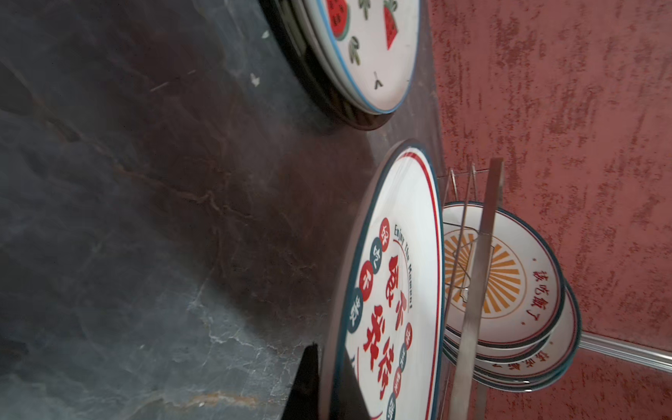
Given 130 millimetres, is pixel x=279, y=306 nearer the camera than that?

no

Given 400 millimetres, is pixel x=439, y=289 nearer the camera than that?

yes

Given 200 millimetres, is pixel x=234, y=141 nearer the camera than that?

yes

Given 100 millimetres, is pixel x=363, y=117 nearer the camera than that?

no

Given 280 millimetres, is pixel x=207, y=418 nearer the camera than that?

yes

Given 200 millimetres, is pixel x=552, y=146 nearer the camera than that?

no

